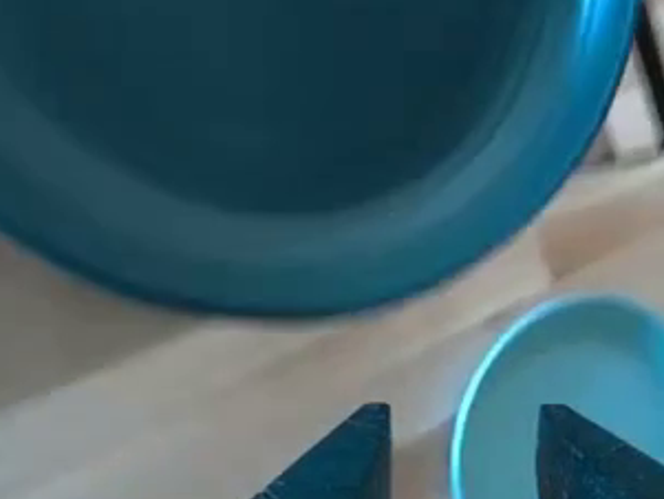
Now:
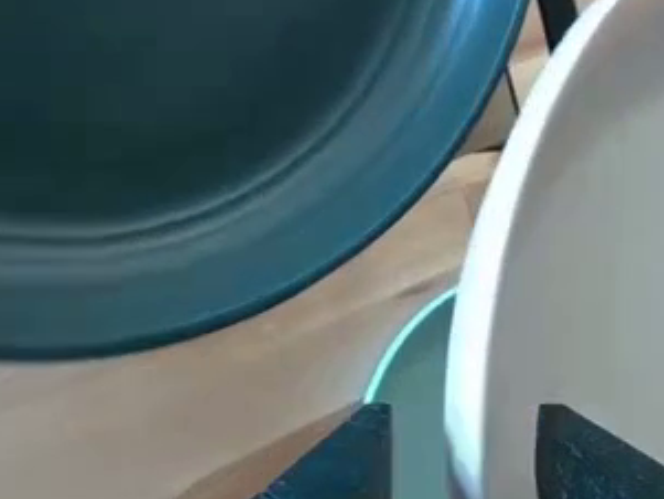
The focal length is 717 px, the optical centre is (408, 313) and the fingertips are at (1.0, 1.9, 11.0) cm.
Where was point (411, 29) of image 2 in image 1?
[542, 51]
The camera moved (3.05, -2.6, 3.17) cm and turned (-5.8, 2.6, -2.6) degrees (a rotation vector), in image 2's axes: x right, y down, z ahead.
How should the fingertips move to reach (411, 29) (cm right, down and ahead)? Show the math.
In image 1: (542, 51)
Lens distortion: small
Without the rotation = (542, 51) rotated by (5.8, -2.6, 2.6) degrees = (527, -26)
Disparity in x = 527 − 411 = 116 px
Pixels from centre = 527 − 408 = 119 px
Depth = (focal length × move right − pixels from centre × move ahead) / disparity = (717 × 3.05 − 119 × 3.17) / 116 = (2186.85 − 377.23) / 116 = 1809.62 / 116 = 15.6 cm
Right of the camera = (x − centre x) × depth / focal length = (411 − 408) × 15.6 / 717 = 0.1 cm
Down from the camera = (y − centre y) × depth / focal length = (29 − 313) × 15.6 / 717 = -6.2 cm
Offset = (right, down, depth) − fingertips = (0.1, -6.2, 15.6) − (1.0, 1.9, 11.0) = (-0.9, -8.1, 4.6) cm
Between the fingers? no
